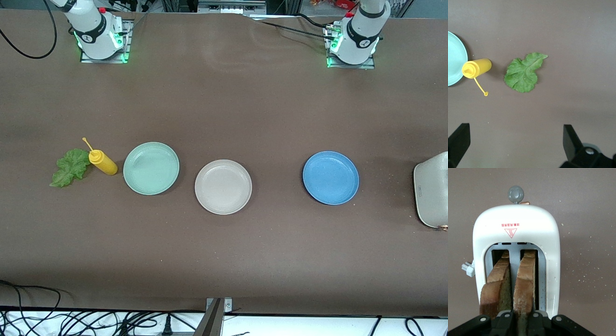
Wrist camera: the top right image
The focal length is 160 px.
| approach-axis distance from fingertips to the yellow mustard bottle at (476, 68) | 27cm. |
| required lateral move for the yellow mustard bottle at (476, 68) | Left. |
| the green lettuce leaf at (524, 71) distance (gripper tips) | 39cm. |
